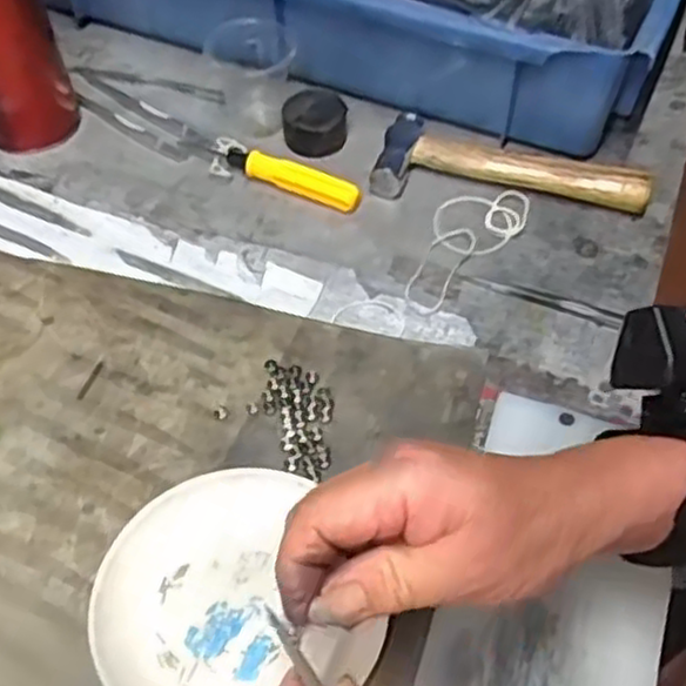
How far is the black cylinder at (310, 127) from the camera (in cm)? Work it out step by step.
Edges: (314, 88), (314, 158)
True size across the line of sight ≈ 4.2 cm
Size in pixels = 158 − 88 = 70 px
Focal length ≈ 840 px
Depth = focal length × true size ÷ size in pixels = 840 × 4.2 ÷ 70 = 50.4 cm
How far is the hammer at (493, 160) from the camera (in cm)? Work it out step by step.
Edges: (374, 163), (652, 181)
True size across the line of sight ≈ 16.2 cm
Size in pixels = √((652 − 374)² + (181 − 163)²) = 279 px
Depth = focal length × true size ÷ size in pixels = 840 × 16.2 ÷ 279 = 48.8 cm
